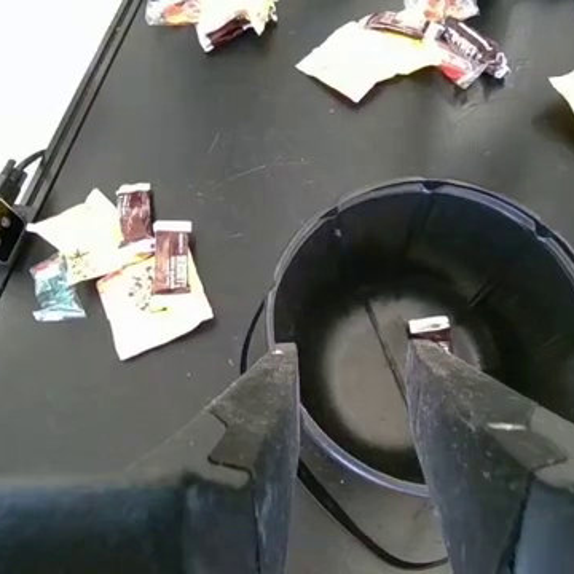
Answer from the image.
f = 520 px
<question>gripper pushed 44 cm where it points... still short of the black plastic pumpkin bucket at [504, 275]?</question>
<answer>No</answer>
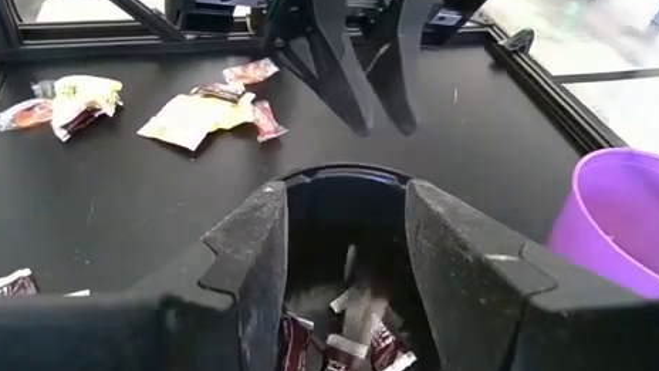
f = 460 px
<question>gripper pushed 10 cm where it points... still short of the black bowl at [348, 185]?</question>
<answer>Yes</answer>
